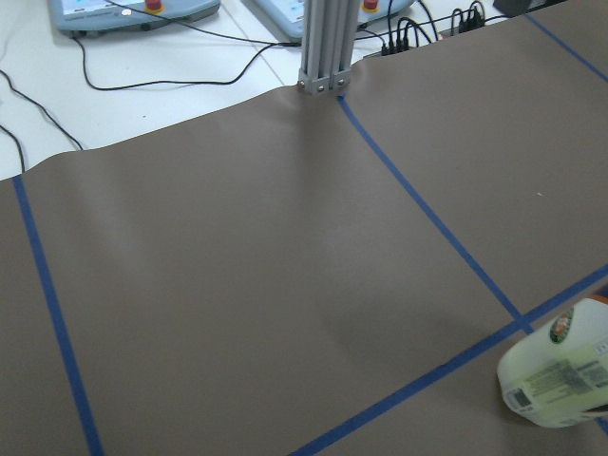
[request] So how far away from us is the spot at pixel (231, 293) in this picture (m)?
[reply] 0.439
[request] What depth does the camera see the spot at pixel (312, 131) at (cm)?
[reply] 55.9
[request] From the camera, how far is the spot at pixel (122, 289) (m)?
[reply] 0.435
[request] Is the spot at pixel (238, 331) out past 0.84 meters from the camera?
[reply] No.
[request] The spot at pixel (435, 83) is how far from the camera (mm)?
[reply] 622
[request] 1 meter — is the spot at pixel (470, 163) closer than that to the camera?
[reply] Yes.
